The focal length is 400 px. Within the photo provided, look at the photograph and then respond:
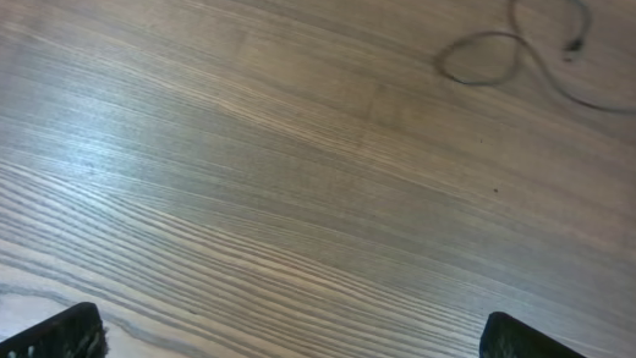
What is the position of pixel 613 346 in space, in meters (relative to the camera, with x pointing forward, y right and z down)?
(0.487, 0.355, 0.202)

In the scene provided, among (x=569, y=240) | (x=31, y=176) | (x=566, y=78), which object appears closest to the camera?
(x=31, y=176)

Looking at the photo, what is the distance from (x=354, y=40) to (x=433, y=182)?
0.193m

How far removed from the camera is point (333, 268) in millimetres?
423

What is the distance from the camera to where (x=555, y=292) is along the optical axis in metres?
0.482

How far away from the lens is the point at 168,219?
39.2cm

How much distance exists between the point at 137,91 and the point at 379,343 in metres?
0.370

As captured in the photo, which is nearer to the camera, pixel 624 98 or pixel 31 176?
pixel 31 176

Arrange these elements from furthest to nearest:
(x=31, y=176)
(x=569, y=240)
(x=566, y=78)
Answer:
(x=566, y=78), (x=569, y=240), (x=31, y=176)

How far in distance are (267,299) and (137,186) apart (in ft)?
0.574

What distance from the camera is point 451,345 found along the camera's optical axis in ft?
1.441

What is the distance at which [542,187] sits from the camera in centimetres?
50.5

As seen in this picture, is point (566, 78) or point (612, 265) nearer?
point (612, 265)

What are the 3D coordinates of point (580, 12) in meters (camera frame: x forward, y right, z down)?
(0.572, 0.365, -0.232)

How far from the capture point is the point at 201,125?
0.418m

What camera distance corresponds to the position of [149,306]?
0.374 meters

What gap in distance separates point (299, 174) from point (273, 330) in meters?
0.165

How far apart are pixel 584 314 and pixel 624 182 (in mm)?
185

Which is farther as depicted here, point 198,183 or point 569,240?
point 569,240

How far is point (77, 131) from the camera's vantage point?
387mm

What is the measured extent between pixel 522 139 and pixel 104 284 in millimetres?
507

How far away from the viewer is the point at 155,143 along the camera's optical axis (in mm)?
403

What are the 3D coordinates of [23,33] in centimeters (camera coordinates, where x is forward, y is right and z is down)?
(39.3, -30.3, -15.0)
